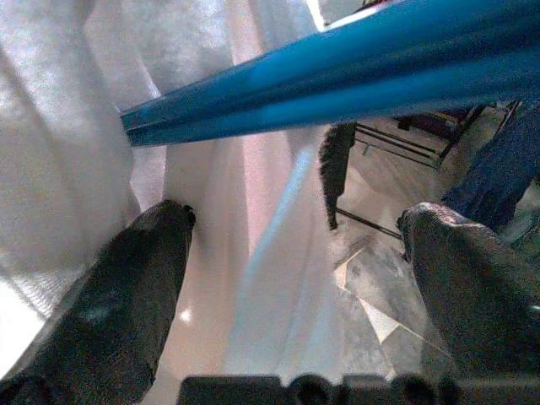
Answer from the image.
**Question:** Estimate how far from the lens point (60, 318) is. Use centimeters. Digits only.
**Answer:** 5.7

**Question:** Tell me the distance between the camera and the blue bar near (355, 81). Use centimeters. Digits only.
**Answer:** 5.6

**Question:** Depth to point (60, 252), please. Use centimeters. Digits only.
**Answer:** 6.9

